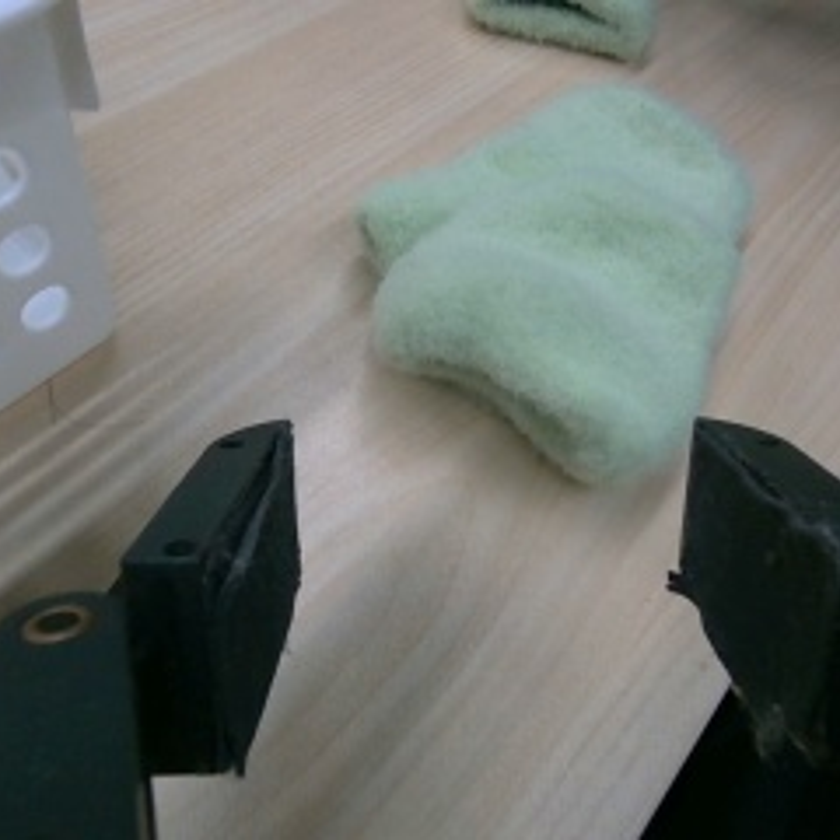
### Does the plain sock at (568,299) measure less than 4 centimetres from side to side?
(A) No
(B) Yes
A

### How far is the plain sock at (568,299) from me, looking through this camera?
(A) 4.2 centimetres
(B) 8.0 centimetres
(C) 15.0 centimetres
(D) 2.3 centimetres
C

